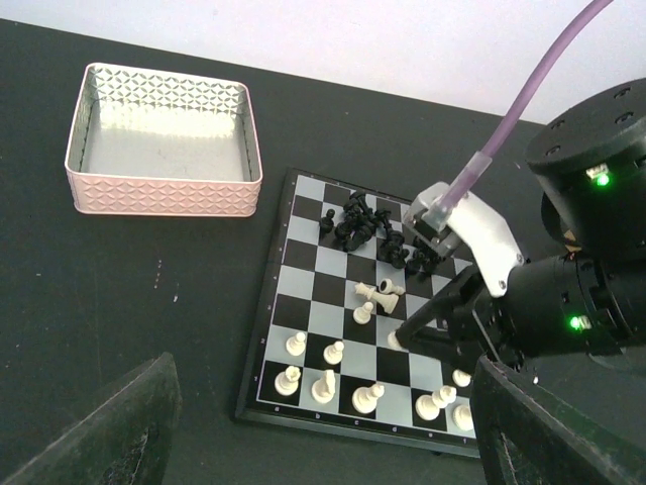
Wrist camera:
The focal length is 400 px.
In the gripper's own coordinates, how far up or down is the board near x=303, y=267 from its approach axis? 11 centimetres down
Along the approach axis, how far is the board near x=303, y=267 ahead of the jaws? 26 centimetres
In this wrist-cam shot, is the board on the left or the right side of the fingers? Left
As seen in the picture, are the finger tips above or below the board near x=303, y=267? Below
